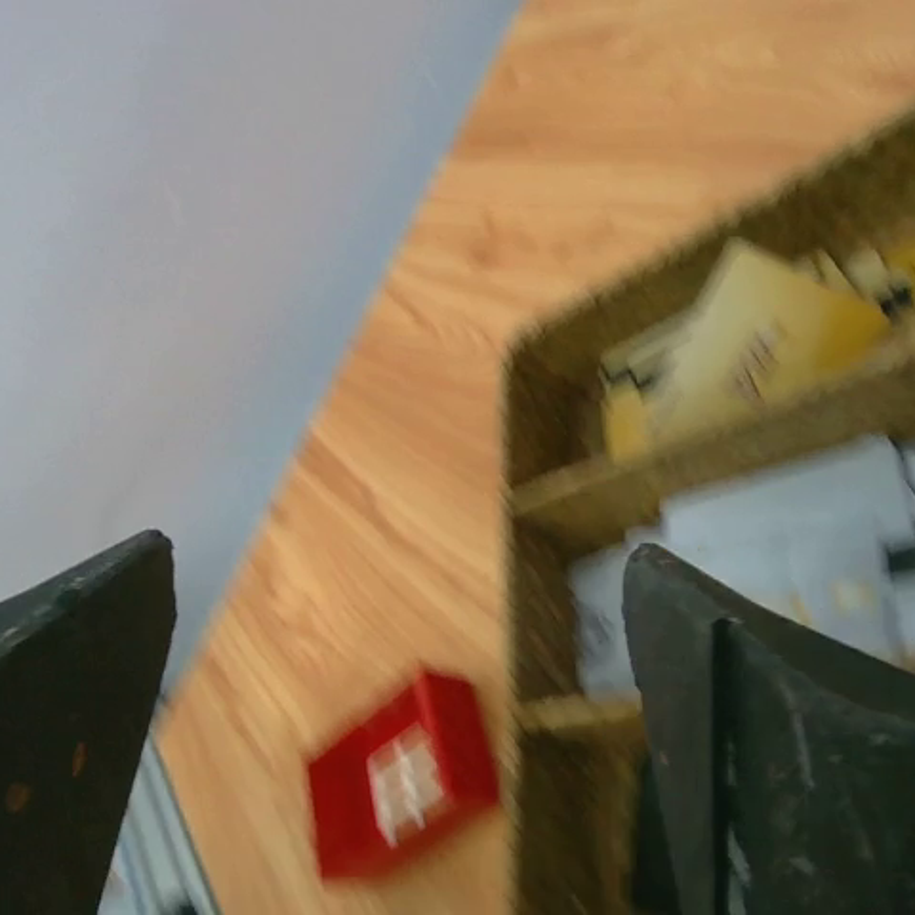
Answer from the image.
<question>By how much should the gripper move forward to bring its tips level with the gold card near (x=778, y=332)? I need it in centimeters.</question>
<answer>12.9</answer>
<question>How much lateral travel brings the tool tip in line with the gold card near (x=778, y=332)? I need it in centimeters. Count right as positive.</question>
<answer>12.5</answer>
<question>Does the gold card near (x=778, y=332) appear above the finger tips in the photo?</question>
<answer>yes</answer>
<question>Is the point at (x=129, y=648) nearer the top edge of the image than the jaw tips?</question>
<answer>no</answer>
